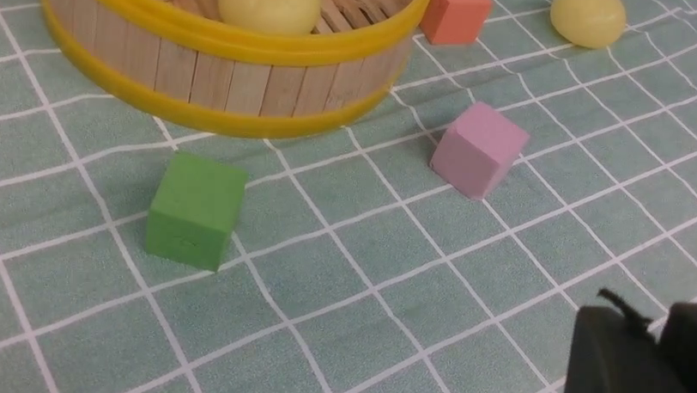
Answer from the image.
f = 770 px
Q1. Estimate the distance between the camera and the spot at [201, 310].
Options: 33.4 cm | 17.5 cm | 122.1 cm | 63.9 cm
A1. 33.4 cm

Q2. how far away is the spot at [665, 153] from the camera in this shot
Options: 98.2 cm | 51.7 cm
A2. 51.7 cm

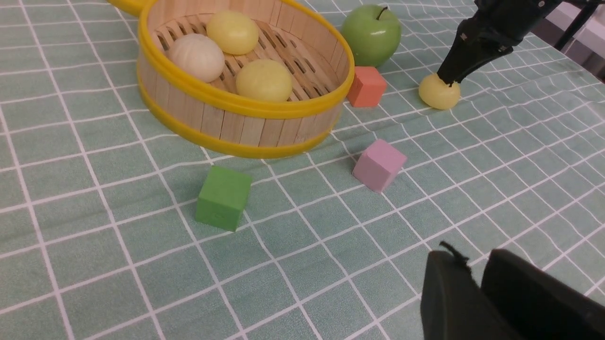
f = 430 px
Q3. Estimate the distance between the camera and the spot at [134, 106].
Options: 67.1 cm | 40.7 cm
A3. 40.7 cm

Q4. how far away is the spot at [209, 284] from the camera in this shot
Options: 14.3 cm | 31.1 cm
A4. 31.1 cm

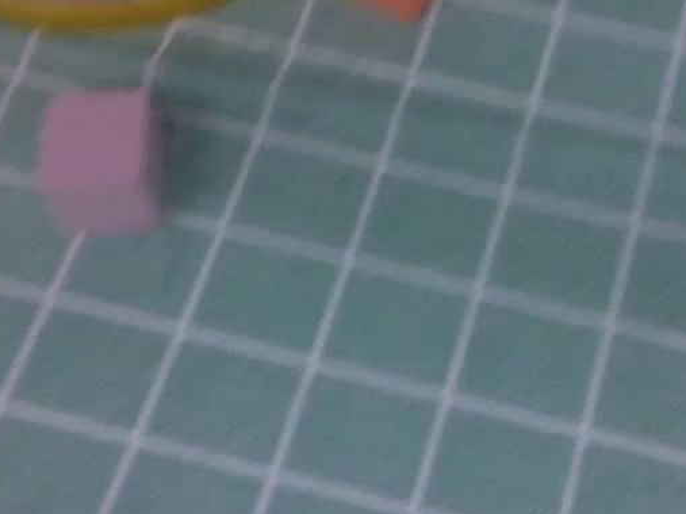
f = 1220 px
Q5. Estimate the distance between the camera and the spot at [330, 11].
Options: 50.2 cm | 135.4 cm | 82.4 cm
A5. 50.2 cm

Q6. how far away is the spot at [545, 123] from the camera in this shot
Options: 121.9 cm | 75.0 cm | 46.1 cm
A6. 46.1 cm

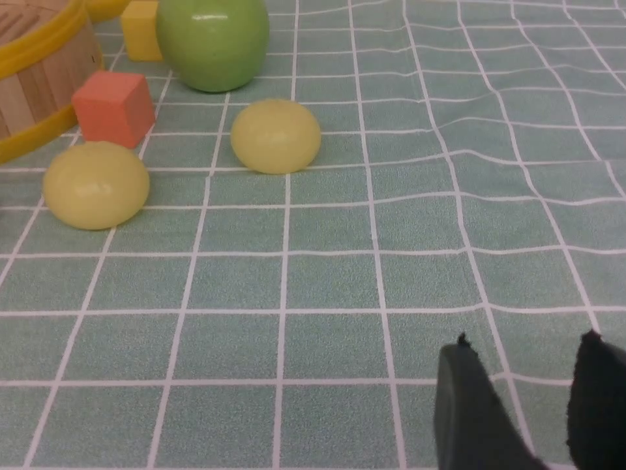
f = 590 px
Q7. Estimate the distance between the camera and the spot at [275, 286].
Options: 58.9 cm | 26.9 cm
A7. 26.9 cm

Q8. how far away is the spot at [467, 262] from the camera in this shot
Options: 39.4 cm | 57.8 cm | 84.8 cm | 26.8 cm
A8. 26.8 cm

